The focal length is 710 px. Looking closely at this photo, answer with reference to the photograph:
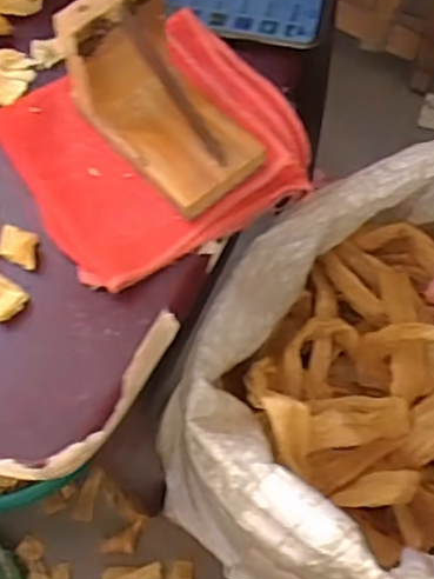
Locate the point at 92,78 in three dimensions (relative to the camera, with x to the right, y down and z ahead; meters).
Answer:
(-0.069, -0.117, 0.391)

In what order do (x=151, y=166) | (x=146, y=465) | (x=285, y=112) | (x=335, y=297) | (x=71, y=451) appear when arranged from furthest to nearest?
1. (x=146, y=465)
2. (x=335, y=297)
3. (x=285, y=112)
4. (x=151, y=166)
5. (x=71, y=451)

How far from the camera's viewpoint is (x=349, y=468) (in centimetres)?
53.8

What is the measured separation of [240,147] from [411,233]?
271 mm

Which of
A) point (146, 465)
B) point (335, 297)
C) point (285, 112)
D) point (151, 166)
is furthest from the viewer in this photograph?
point (146, 465)

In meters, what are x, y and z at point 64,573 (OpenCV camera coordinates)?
(-0.157, 0.291, 0.734)

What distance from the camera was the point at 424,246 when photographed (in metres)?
0.62

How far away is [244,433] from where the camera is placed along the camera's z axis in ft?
1.44

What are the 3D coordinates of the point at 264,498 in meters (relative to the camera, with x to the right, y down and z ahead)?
(0.027, 0.119, 0.409)

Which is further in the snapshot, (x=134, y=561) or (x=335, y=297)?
(x=134, y=561)

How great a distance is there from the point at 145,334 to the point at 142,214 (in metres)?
0.07

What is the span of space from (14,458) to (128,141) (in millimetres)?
184

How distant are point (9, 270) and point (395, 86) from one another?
2.345 ft

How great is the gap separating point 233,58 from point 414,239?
0.848 feet

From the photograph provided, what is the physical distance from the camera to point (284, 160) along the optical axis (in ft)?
1.37

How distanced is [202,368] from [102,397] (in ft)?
0.32

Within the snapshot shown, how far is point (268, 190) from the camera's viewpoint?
1.377 ft

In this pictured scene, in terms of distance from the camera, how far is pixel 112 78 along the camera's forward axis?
1.325 feet

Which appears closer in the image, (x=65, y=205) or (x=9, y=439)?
(x=9, y=439)

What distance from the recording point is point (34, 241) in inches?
15.75

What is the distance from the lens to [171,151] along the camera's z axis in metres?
0.40

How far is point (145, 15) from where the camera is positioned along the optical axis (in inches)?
15.10

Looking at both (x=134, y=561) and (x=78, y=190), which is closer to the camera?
(x=78, y=190)
